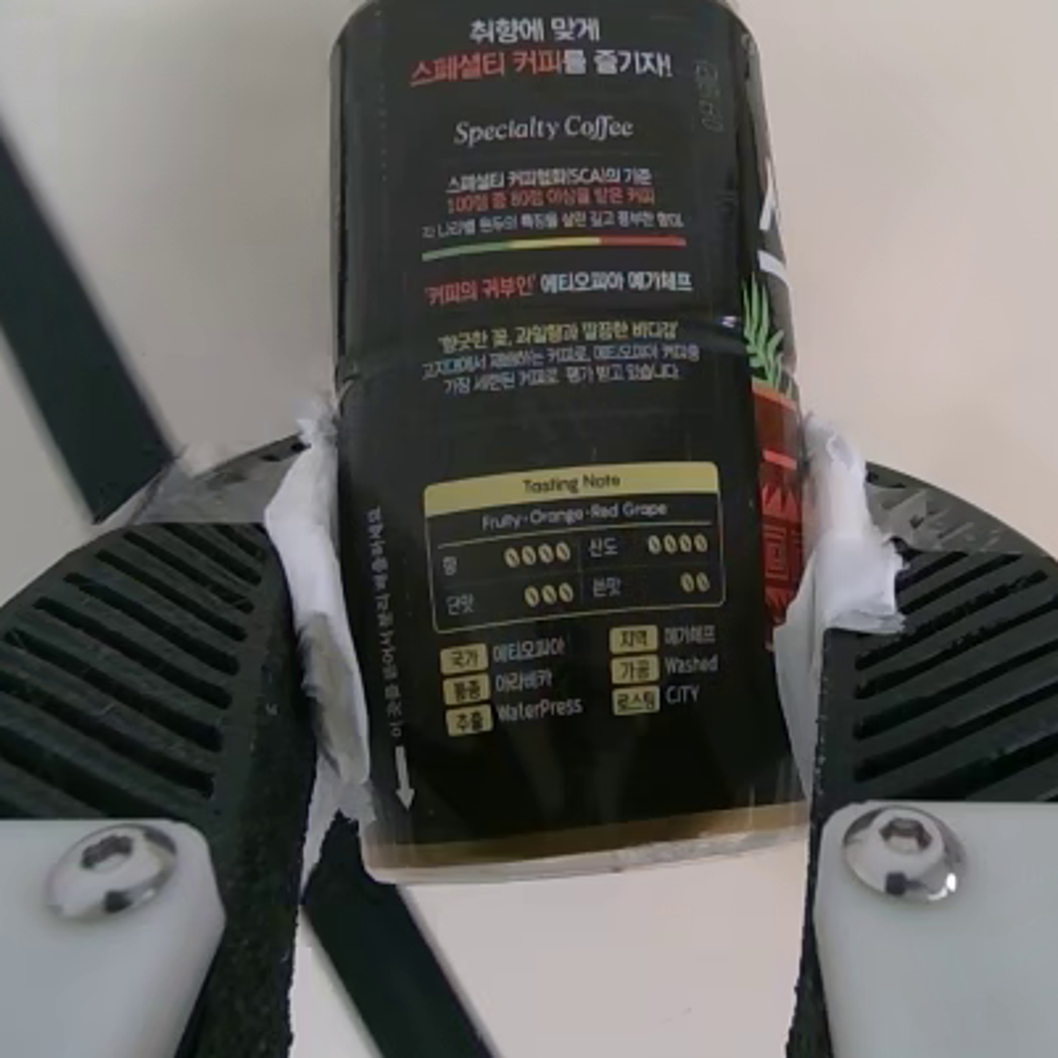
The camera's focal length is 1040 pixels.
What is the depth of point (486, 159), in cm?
11.0
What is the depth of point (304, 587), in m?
0.10
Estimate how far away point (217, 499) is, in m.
0.10
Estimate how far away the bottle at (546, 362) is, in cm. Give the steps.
Real size ~ 5.0 cm
Endpoints: (339, 366), (793, 359)
Apparent size = sqrt((793 - 339)**2 + (366 - 359)**2) = 454 px
Depth = focal length * real size / apparent size = 1040 * 5.0 / 454 = 11.5 cm
